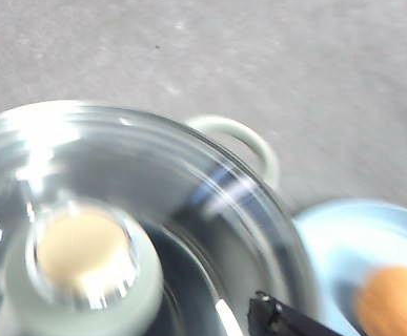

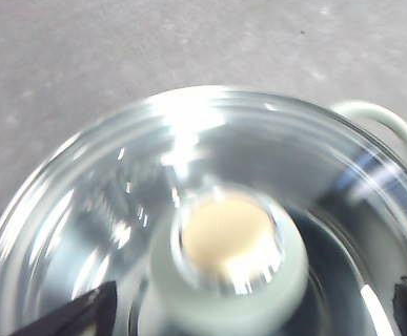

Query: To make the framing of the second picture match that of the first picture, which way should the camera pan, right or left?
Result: Right
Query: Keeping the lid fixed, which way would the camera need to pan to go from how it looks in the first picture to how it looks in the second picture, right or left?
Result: Left
